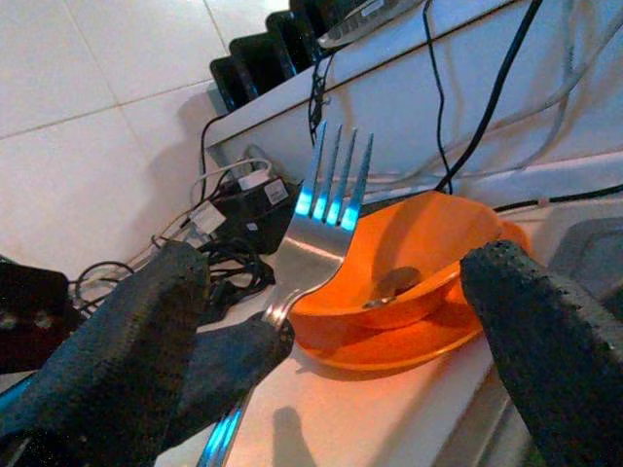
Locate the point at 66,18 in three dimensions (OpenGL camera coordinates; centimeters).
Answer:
(-43.1, 38.4, -67.5)

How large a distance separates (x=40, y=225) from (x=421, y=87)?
2.045ft

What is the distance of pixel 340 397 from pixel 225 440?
0.167 metres

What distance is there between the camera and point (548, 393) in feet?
0.234

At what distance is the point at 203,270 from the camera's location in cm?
9.4

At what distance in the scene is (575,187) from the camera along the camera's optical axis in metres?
0.387

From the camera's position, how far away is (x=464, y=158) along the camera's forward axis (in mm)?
381

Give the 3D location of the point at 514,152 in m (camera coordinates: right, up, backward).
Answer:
(0.218, 0.091, -0.417)

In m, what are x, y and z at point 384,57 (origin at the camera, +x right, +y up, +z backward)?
(0.085, 0.211, -0.454)

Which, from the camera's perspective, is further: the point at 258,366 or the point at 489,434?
the point at 489,434

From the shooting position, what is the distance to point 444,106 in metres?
0.430

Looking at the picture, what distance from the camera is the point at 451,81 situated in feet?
1.348

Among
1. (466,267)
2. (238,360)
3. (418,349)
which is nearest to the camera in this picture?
(466,267)

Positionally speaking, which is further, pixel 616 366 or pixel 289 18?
pixel 289 18

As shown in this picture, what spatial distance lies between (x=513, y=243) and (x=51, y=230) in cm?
73.4

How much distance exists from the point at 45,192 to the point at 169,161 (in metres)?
0.224

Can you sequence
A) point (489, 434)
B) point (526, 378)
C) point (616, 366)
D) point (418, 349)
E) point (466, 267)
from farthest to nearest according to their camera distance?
point (418, 349), point (489, 434), point (466, 267), point (526, 378), point (616, 366)

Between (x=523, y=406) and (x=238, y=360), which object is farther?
(x=238, y=360)

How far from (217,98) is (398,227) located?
2.037 feet

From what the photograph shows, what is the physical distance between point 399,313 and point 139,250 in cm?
59.3

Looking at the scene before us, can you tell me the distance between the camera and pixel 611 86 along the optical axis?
0.332 meters

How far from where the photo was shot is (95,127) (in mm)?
698

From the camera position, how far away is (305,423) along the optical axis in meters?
0.267
